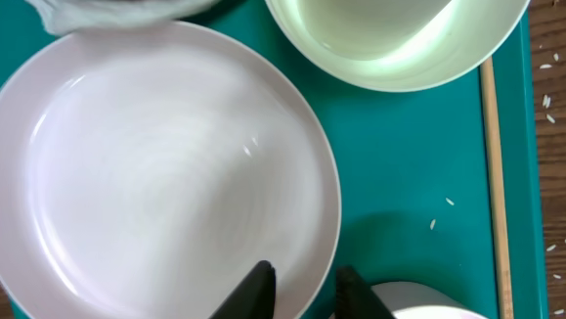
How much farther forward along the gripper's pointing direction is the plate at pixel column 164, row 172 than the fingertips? approx. 0.090 m
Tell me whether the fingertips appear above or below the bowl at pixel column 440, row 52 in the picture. below
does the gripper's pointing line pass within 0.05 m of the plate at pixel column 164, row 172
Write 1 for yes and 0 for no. 0
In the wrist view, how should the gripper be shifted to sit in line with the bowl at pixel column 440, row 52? 0.071 m right, 0.052 m up
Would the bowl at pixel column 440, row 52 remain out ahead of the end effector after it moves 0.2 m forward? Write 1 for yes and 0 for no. 0
